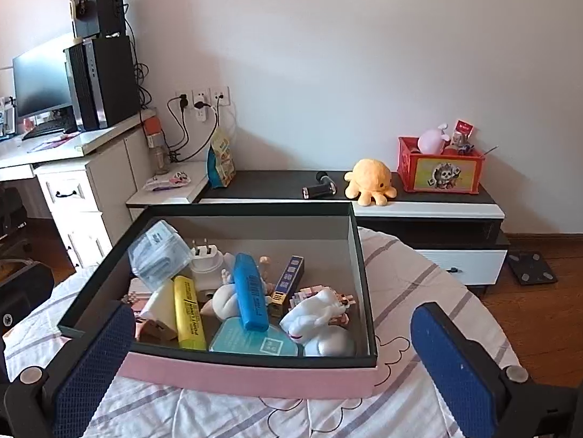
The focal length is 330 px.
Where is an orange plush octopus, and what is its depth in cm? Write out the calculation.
Location: (368, 180)
Edges: (369, 158), (371, 205)
Apparent size = √((371 − 369)² + (205 − 158)²) = 47 px
Actual size ≈ 16.8 cm
Depth = focal length × actual size / apparent size = 330 × 16.8 / 47 = 118.0 cm
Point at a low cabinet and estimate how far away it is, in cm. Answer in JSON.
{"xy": [432, 209], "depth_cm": 108.0}
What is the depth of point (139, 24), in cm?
125.1
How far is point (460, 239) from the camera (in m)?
1.081
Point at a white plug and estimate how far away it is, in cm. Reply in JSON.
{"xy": [207, 263], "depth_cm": 32.9}
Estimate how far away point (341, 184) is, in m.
1.268
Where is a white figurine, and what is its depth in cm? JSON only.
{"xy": [312, 311], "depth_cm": 24.7}
